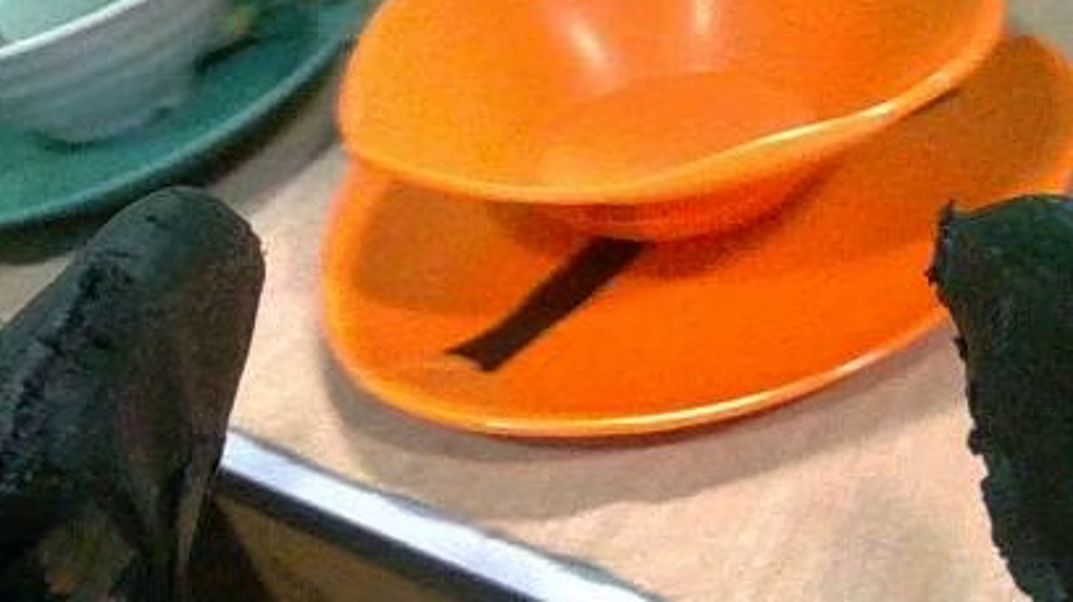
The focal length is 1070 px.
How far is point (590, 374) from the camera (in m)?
0.258
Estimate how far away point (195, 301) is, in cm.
8.4
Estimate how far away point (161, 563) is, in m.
0.073
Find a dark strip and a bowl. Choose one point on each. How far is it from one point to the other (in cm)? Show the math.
Dark strip: pixel (561, 293), depth ≈ 29.1 cm
Bowl: pixel (643, 67), depth ≈ 36.6 cm
Gap across the image ≈ 7.4 cm
Depth gap = 36.6 - 29.1 = 7.5 cm
Straight-line distance = √(gap across the image² + depth gap²) = √(7.4² + 7.5²) = 10.5 cm
